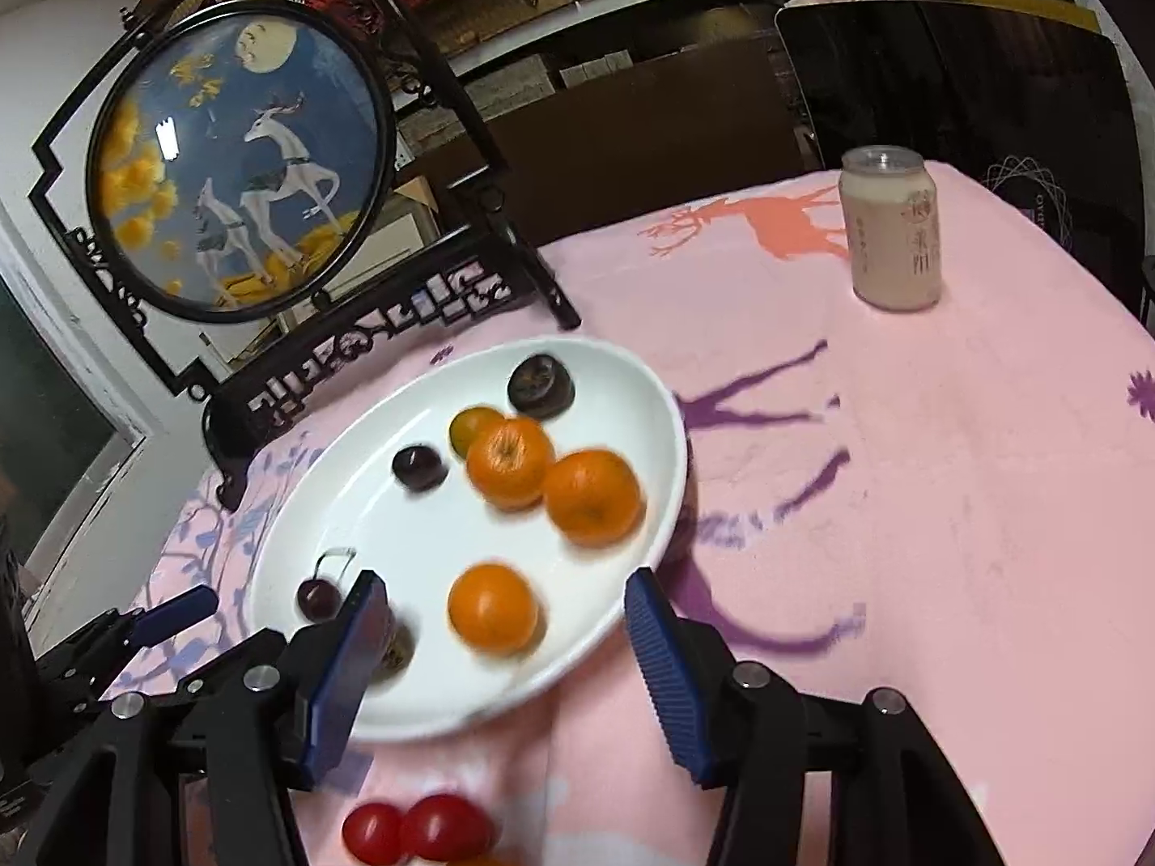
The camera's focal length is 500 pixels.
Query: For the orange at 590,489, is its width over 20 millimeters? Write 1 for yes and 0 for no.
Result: 1
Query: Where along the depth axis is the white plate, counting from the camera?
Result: 275 millimeters
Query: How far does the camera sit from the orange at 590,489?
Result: 196 millimeters
